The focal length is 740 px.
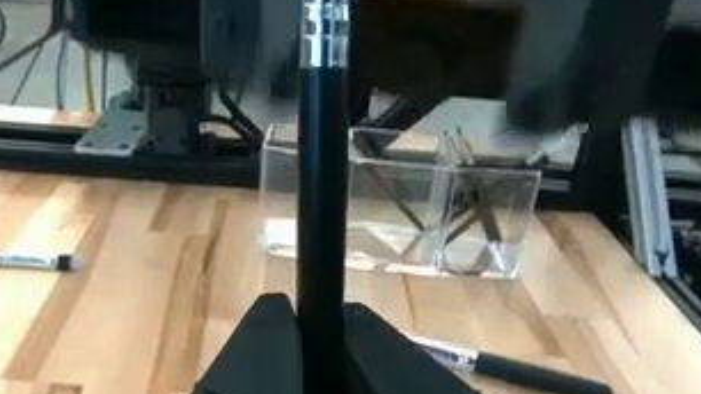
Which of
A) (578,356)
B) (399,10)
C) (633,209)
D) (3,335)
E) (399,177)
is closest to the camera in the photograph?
(399,10)

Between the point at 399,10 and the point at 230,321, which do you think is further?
the point at 230,321

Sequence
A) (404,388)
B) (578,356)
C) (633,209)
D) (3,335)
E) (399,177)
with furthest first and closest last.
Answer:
(633,209) > (399,177) > (578,356) > (3,335) > (404,388)

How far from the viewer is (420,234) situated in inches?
20.57

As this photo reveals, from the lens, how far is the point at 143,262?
1.590 ft

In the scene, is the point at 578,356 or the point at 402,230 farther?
the point at 402,230

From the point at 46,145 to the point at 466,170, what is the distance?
1.176 ft

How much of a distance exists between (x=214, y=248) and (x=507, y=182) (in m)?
0.206

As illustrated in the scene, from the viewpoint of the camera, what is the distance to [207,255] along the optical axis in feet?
1.662

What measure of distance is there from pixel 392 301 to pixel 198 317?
0.126 m

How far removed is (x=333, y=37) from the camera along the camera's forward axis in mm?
97

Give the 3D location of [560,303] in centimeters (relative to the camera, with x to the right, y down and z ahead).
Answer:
(13.5, 7.0, 50.7)

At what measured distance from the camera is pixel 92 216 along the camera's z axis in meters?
0.543

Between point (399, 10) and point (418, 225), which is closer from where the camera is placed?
point (399, 10)

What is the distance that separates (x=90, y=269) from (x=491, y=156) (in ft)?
0.916

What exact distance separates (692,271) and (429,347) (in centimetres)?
35.0

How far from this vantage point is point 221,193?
1.996 ft

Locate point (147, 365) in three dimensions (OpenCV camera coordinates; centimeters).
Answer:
(-10.9, 9.0, 38.5)

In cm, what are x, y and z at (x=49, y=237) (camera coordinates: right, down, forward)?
(-21.4, 2.8, 50.3)

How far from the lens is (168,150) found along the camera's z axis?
2.080ft

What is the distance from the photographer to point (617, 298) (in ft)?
1.707

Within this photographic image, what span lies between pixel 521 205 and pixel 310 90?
44.3 centimetres

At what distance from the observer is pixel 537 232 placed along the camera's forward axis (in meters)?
0.615
